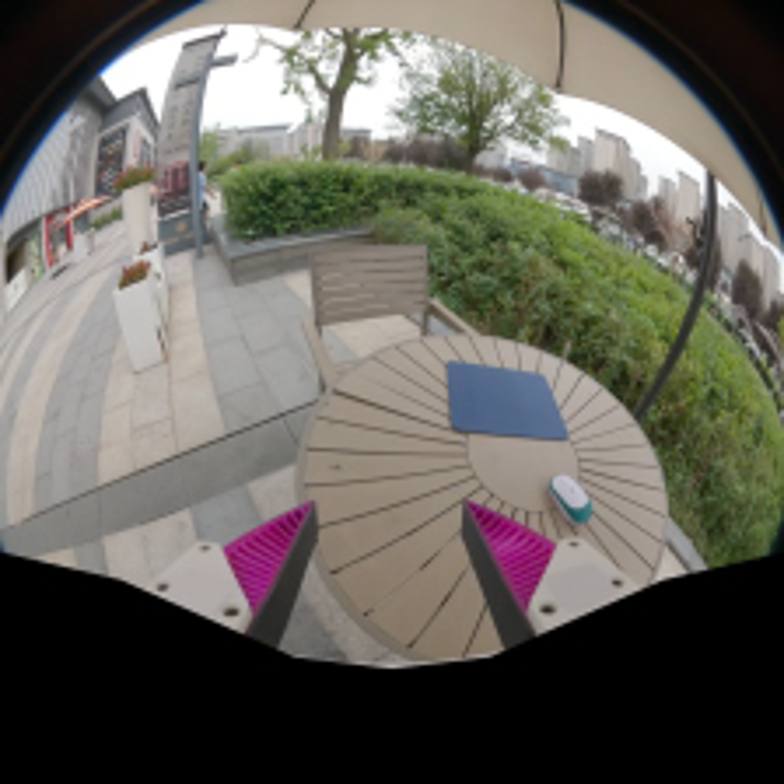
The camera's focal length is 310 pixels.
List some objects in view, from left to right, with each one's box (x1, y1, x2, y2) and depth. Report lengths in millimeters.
- white planter: [112, 276, 168, 371]; 1485 mm
- white planter: [133, 245, 168, 326]; 1883 mm
- brown wooden chair: [304, 245, 476, 388]; 1097 mm
- blue mouse pad: [448, 364, 567, 441]; 615 mm
- teal and white mouse: [550, 476, 592, 525]; 413 mm

